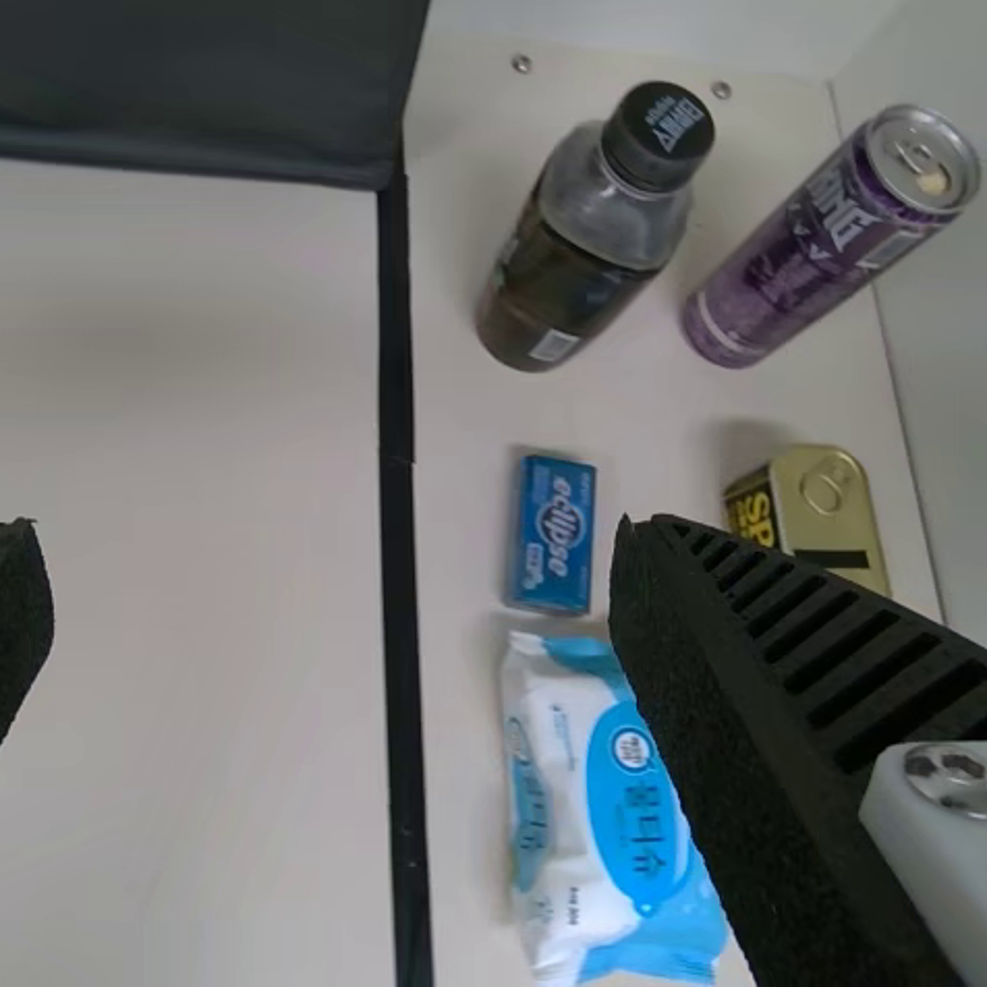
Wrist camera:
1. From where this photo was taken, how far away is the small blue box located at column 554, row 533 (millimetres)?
Somewhere near 411 mm.
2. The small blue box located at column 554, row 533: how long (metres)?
Roughly 0.081 m at its longest.
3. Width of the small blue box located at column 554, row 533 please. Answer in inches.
Approximately 1.5 in.
